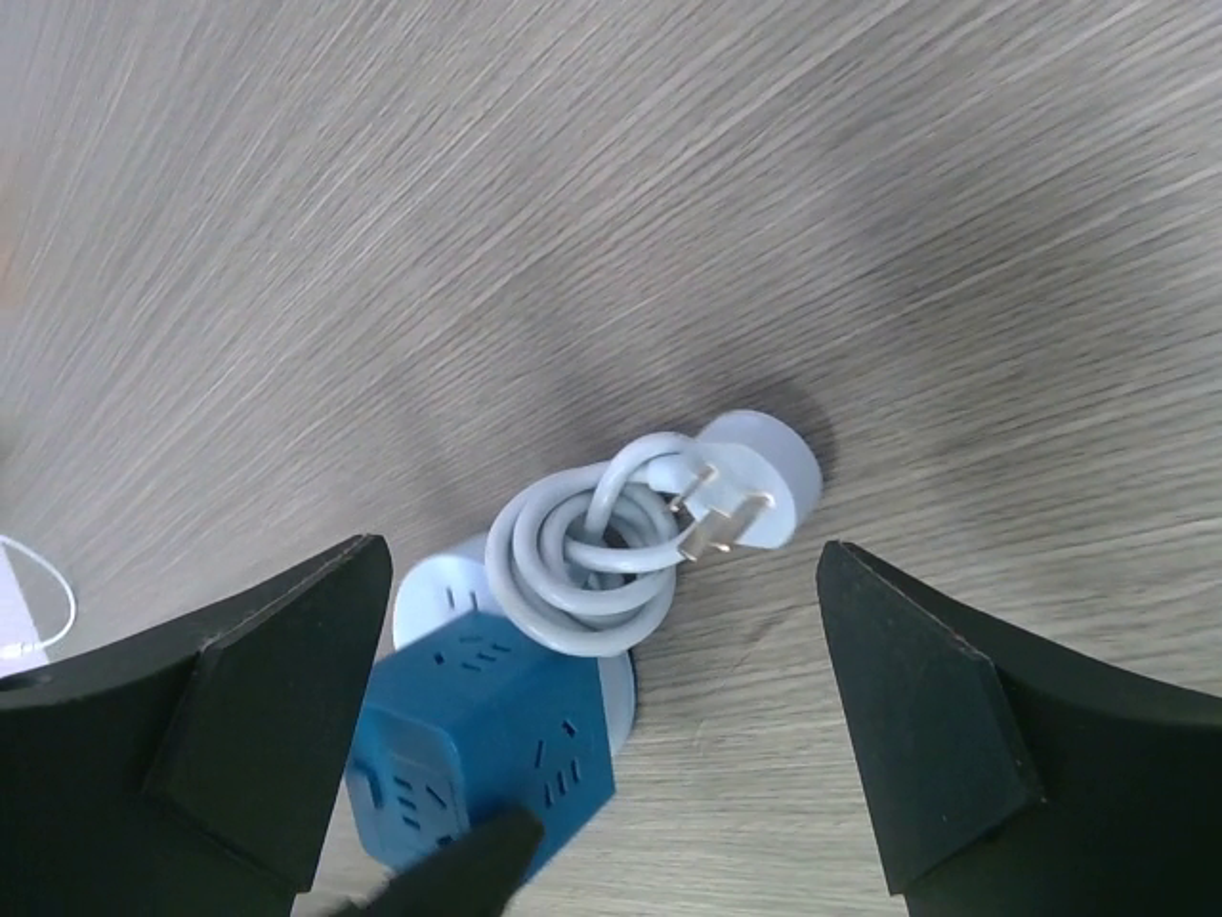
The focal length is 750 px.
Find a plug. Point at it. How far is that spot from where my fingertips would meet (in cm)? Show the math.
Where the fingertips would meet: at (599, 548), depth ≈ 14.9 cm
Plug: at (749, 478), depth ≈ 18.8 cm
Forward = object depth - fingertip depth = 18.8 - 14.9 = 3.9 cm
Right of the fingertips ≈ 3.7 cm
Down from the fingertips ≈ -1.3 cm
Distance = √(forward² + right² + down²) = √(3.9² + 3.7² + (-1.3)²) = 5.5 cm
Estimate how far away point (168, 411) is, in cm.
44.4
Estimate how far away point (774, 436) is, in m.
0.190
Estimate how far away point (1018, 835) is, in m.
0.076
